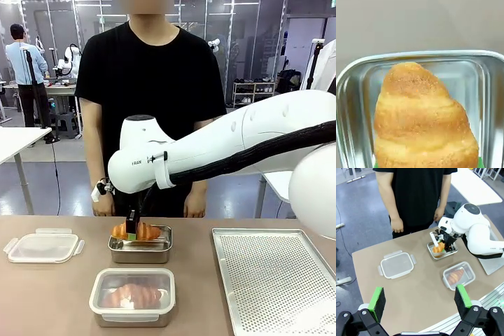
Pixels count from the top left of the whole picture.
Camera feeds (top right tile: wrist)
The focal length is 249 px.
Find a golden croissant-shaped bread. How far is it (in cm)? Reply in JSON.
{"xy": [424, 139], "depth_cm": 10.9}
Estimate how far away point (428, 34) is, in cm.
20.1
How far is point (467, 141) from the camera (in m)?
0.116
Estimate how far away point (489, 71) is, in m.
0.196
